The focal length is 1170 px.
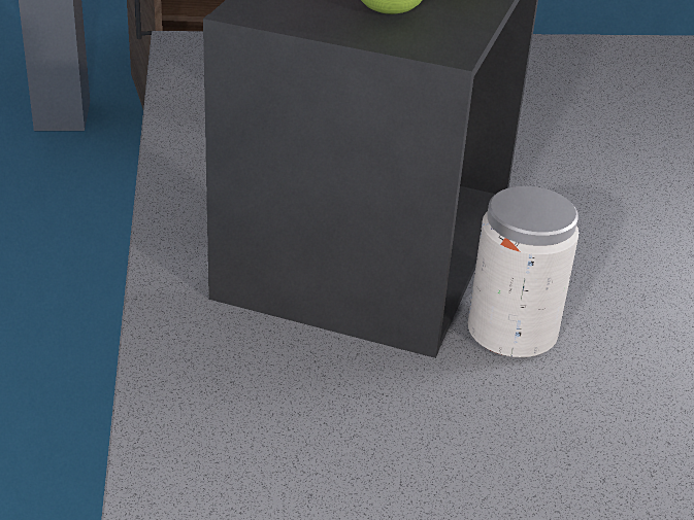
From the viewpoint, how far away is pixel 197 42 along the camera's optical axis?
163.1 cm

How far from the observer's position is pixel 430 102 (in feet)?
3.125

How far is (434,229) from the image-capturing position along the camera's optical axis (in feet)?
3.341

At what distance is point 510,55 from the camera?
4.021 ft

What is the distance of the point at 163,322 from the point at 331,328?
16.1cm

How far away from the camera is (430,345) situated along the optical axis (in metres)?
1.091

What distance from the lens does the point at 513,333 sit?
1.080 m

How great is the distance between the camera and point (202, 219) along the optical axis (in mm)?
1268

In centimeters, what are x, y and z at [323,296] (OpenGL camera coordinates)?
(-2.2, -3.4, -110.2)

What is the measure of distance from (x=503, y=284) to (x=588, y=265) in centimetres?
21.4

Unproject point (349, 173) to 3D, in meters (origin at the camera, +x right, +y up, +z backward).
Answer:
(0.002, 0.075, -1.017)

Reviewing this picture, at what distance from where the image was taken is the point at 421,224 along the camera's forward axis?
102.1 centimetres

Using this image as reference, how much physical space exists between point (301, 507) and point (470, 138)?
1.706 feet

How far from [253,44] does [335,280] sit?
0.778 ft

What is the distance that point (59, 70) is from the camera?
256.6cm

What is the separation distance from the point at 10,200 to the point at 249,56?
1555mm

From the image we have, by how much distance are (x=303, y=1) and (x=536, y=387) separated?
0.407 metres

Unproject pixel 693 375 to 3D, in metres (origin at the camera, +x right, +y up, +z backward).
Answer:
(0.325, -0.108, -1.096)
